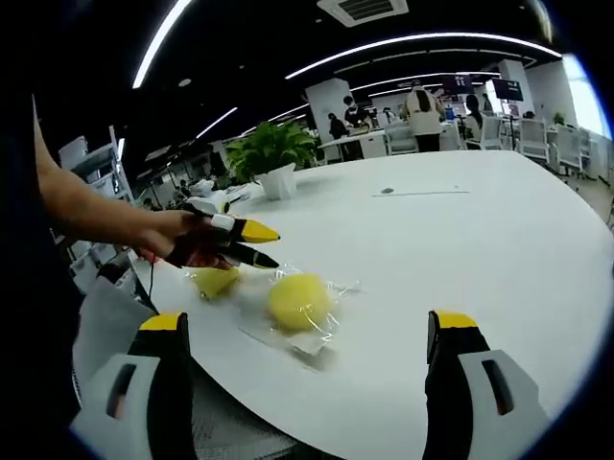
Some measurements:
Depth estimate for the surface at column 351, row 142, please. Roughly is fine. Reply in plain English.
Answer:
Relative to the camera, the surface at column 351, row 142 sits at a depth of 3.43 meters.
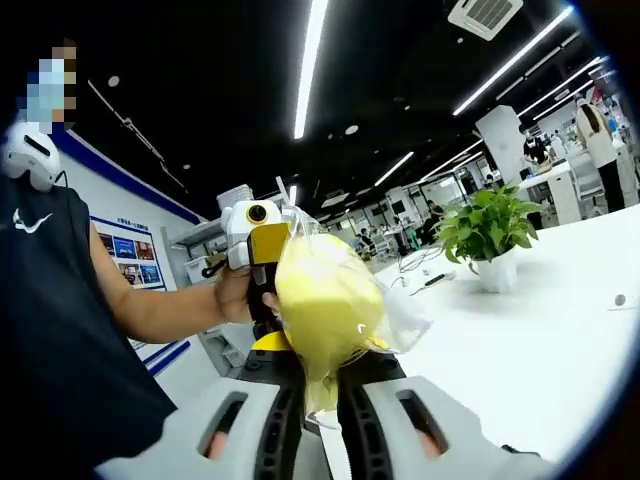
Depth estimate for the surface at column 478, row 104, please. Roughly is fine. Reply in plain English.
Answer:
Relative to the camera, the surface at column 478, row 104 sits at a depth of 2.97 meters.
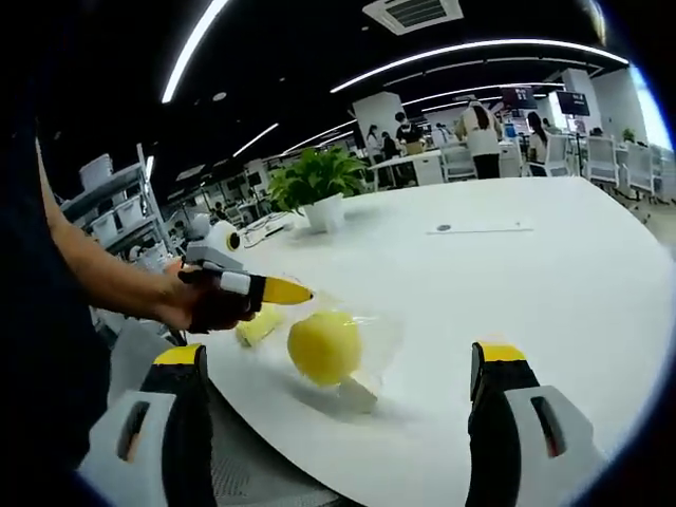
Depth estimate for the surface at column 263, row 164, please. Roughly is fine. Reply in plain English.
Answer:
Relative to the camera, the surface at column 263, row 164 sits at a depth of 5.31 meters.
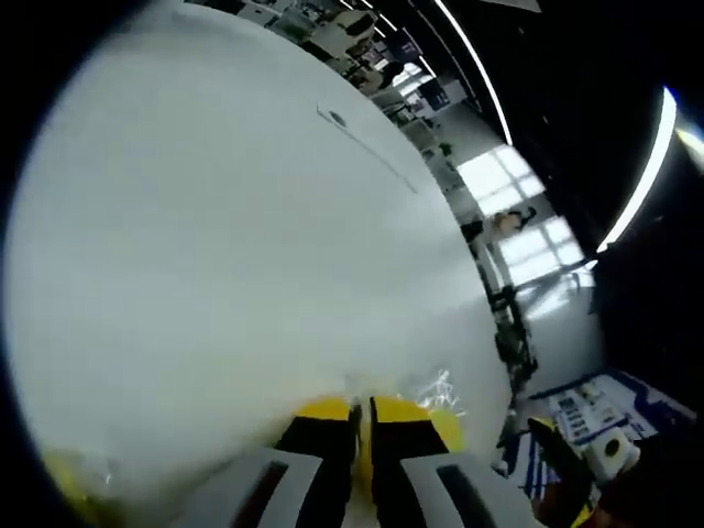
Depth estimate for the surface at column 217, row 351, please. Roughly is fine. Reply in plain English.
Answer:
Relative to the camera, the surface at column 217, row 351 sits at a depth of 0.08 meters.
